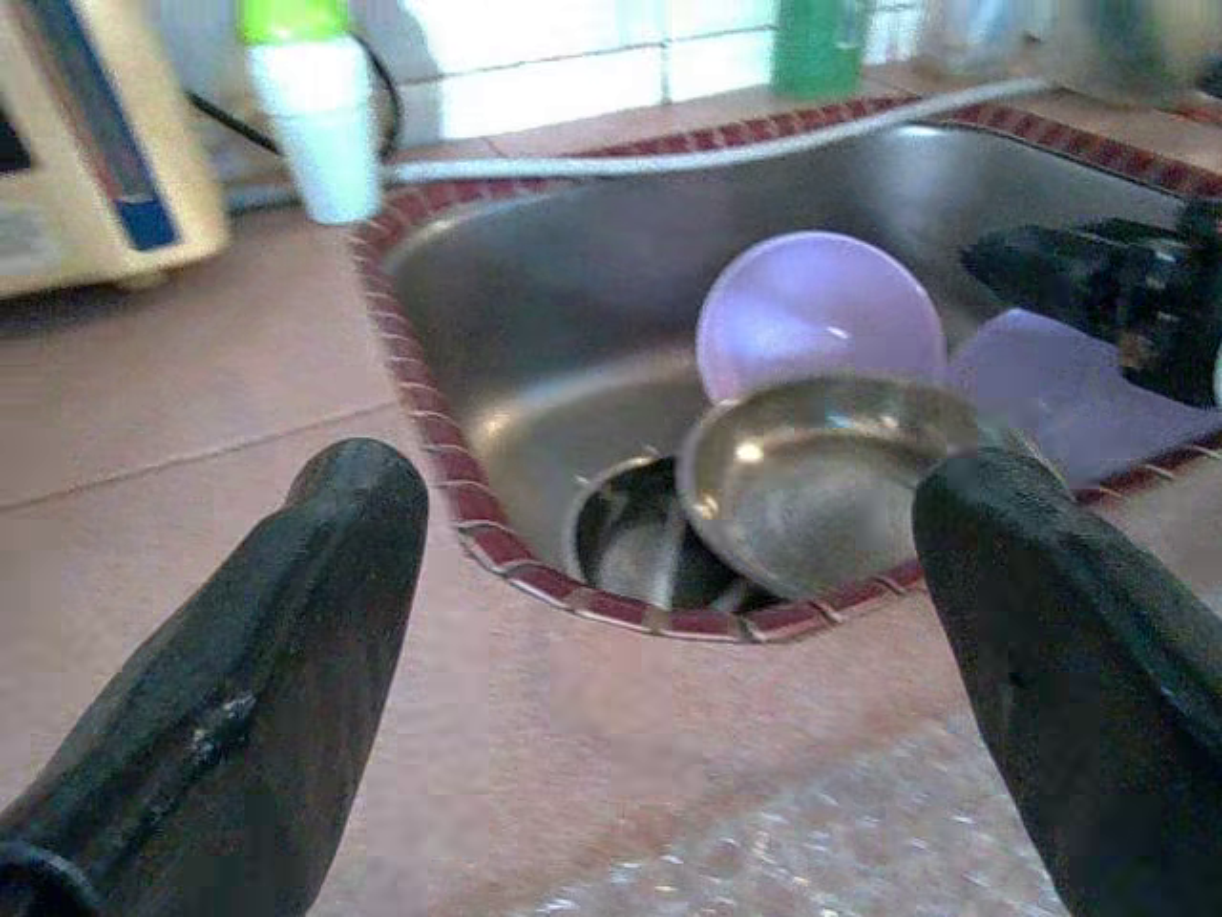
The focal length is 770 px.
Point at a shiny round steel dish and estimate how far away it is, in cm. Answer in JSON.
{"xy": [799, 472], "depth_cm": 37.4}
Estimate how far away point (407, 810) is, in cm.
15.9
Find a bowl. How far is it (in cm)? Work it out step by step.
Position in the image: (808, 304)
Opposite edges: (699, 322), (931, 300)
Apparent size = √((931 − 699)² + (322 − 300)²) = 233 px
Physical size ≈ 13.1 cm
Distance from the camera = focal length × physical size ÷ apparent size = 770 × 13.1 ÷ 233 = 43.3 cm
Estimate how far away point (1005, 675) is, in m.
0.08
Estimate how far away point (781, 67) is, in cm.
52.7
